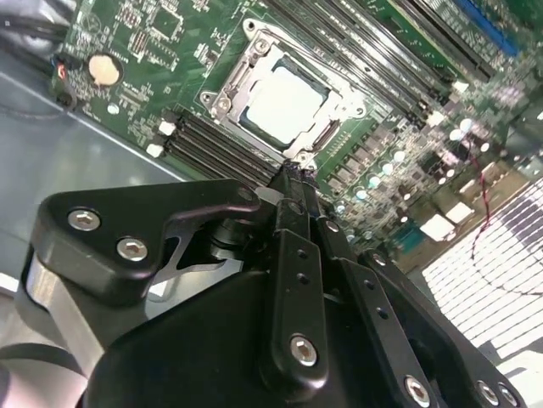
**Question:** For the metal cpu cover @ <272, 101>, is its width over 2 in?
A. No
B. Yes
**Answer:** B.

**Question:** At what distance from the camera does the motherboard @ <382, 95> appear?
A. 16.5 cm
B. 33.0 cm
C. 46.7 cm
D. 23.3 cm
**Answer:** D.

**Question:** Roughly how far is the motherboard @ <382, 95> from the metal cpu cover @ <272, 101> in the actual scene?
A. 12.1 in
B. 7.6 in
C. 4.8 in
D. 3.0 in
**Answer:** D.

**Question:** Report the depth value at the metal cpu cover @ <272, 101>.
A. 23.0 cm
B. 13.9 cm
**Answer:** A.

